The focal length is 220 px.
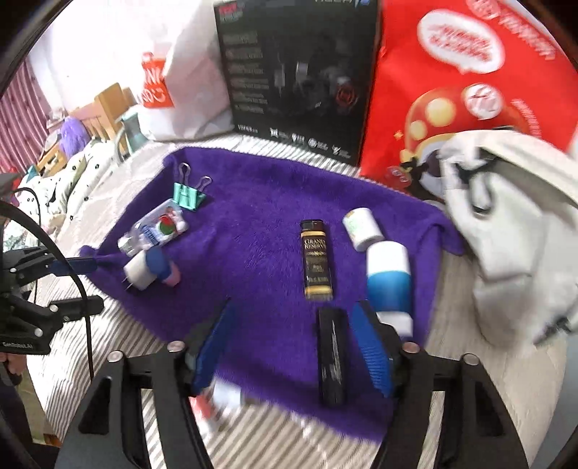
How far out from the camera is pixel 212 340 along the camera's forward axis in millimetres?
76

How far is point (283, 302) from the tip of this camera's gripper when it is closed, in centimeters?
5.8

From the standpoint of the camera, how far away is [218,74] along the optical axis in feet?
0.790

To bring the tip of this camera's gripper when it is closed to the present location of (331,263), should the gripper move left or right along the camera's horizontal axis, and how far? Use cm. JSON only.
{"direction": "right", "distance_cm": 3.4}

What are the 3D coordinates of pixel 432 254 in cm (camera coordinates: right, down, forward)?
(12.2, 0.8, 16.7)

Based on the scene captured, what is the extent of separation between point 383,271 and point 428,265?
47 mm

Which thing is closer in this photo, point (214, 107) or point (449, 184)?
point (449, 184)

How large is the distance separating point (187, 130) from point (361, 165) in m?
0.284

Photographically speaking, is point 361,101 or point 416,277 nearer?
point 416,277

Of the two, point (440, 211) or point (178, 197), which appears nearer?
point (440, 211)

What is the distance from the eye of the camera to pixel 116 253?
199 mm

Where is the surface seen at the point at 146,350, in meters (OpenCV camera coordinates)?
(-0.143, 0.103, 0.165)

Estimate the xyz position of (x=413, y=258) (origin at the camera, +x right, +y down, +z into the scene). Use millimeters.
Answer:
(116, 13, 192)

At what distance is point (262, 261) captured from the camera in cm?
20.6

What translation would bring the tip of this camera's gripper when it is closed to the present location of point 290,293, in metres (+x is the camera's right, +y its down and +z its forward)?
(-0.004, 0.005, 0.059)

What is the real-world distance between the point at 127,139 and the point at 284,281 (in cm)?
53.8

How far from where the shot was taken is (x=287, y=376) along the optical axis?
0.495 ft

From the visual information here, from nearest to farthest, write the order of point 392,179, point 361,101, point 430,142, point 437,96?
point 437,96
point 430,142
point 361,101
point 392,179

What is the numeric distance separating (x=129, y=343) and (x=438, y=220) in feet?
1.084

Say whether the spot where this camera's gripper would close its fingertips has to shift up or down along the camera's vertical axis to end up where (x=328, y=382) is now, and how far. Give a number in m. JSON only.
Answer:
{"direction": "down", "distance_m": 0.062}

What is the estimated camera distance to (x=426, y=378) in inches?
2.10

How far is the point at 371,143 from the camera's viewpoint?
8.90 inches

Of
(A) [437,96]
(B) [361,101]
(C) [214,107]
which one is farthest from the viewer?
(C) [214,107]

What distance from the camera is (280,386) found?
141 mm

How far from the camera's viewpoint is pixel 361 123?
220 mm

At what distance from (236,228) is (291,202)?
0.213ft

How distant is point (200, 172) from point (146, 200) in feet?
0.267
